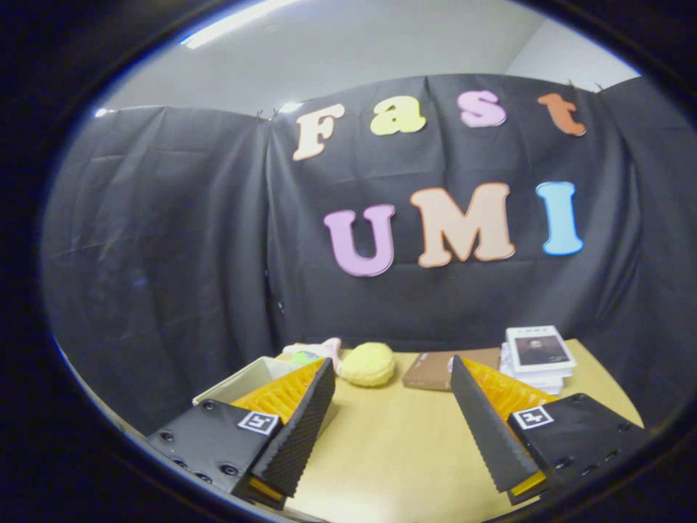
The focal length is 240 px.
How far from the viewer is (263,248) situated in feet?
3.738

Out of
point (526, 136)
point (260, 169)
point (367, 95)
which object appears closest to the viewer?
point (526, 136)

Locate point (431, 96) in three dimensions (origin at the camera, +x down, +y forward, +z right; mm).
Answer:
(-874, 782, 319)

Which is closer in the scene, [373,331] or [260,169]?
[373,331]

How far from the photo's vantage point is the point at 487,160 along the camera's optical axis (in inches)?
28.30

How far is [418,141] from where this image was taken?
83.4 centimetres

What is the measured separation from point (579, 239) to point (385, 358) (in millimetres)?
855

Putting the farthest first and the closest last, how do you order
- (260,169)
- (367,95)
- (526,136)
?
(260,169), (367,95), (526,136)

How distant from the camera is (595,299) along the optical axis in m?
0.514

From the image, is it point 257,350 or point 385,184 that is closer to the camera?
point 385,184

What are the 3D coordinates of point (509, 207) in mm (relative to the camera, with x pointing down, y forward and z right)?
(-236, 698, 567)

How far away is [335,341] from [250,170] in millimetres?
1053

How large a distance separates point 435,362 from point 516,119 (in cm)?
112.2

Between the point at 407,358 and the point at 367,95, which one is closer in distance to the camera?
the point at 407,358

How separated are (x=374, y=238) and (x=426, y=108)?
2.342ft

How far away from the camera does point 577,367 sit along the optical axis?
382 mm

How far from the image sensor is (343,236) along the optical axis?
40.27 inches

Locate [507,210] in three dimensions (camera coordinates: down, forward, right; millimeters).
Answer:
(-223, 702, 562)

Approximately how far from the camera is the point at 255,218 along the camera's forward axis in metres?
1.107

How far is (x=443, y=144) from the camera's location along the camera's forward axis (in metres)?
0.788

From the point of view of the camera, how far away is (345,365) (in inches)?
24.98

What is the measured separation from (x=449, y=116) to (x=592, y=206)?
2.385 feet

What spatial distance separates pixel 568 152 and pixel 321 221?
1144 mm
